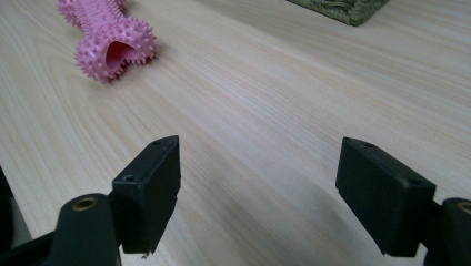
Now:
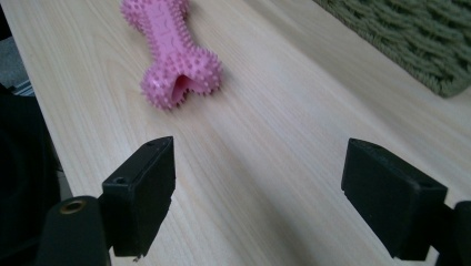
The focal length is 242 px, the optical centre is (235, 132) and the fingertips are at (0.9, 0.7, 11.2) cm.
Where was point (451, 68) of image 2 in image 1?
out of view
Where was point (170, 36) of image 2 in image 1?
[102, 14]
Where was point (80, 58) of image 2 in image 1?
[20, 59]
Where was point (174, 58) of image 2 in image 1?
[106, 28]
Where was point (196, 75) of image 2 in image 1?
[126, 38]
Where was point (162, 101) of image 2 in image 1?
[96, 67]
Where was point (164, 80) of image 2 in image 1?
[96, 46]
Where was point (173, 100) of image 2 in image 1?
[109, 67]
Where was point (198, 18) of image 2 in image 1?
[135, 9]
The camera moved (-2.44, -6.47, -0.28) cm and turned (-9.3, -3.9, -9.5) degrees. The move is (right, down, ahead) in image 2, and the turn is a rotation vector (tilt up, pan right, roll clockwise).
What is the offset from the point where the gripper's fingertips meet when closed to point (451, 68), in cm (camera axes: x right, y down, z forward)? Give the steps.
Match in image 1: out of view, so can't triangulate
Estimated depth ~ 14.2 cm
Right of the camera = (x - centre x) * depth / focal length = (451 - 235) * 14.2 / 242 = 12.7 cm
Down from the camera = (y - centre y) * depth / focal length = (68 - 132) * 14.2 / 242 = -3.8 cm
From the fingertips = (right, down, depth) - fingertips = (12.7, -3.8, 14.2) - (0.9, 0.7, 11.2) = (11.8, -4.5, 3.0) cm
Is that point where the fingertips would close? no
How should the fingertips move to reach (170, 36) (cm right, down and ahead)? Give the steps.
Match in image 1: (102, 14)
Lens distortion: small
Corrected for the turn = (102, 14) rotated by (9.3, 3.9, 9.5) degrees = (136, -55)
Shift in y = -55 - 36 = -91 px
Pixels from centre = -55 - 132 = -187 px
Depth = (focal length * move down - pixels from centre * move ahead) / shift = (242 * (-6.47) - (-187) * (-0.28)) / (-91) = (-1565.74 - 52.36) / (-91) = -1618.1 / (-91) = 17.8 cm
Right of the camera = (x - centre x) * depth / focal length = (170 - 235) * 17.8 / 242 = -4.8 cm
Down from the camera = (y - centre y) * depth / focal length = (36 - 132) * 17.8 / 242 = -7.1 cm
From the fingertips = (right, down, depth) - fingertips = (-4.8, -7.1, 17.8) - (0.9, 0.7, 11.2) = (-5.7, -7.8, 6.6) cm
Is that point where the fingertips would close? no
